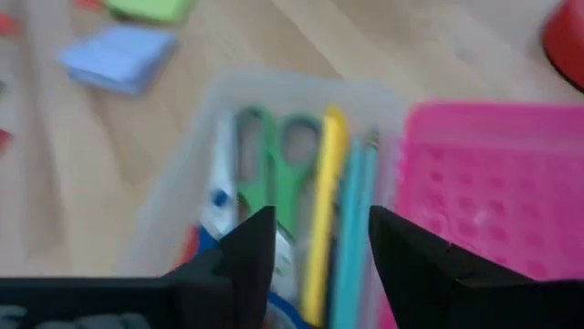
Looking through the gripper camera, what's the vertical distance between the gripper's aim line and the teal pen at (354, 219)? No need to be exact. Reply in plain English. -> The up/down move of the end effector in its own frame that lines it up with the teal pen at (354, 219) is 3cm down.
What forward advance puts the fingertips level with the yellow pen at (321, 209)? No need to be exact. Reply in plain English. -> For the fingertips to be even with the yellow pen at (321, 209), the arm must advance 6cm.
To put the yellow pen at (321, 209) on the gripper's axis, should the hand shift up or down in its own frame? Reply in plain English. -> To aim directly at the yellow pen at (321, 209), the end effector must shift, in its own frame, down.
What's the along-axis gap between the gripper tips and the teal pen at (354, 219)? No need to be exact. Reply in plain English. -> Depth-wise, along the approach, the teal pen at (354, 219) lies in front of the fingers by 6cm.
